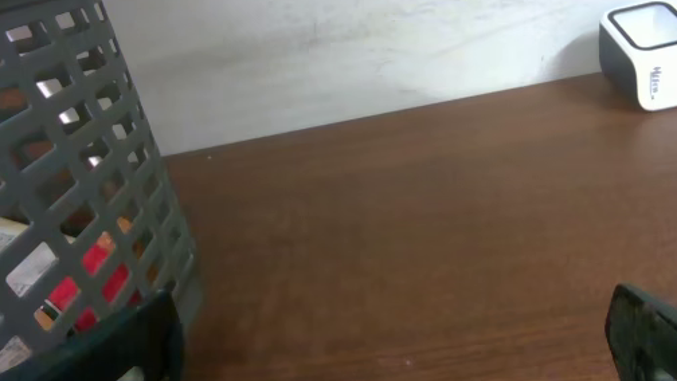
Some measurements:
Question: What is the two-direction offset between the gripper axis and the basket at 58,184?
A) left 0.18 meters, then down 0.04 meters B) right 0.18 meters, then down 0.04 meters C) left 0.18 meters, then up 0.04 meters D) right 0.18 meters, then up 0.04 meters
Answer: A

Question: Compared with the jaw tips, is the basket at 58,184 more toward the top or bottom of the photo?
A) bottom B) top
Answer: B

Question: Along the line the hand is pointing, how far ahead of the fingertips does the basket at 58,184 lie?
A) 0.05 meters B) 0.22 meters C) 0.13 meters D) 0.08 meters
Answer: C

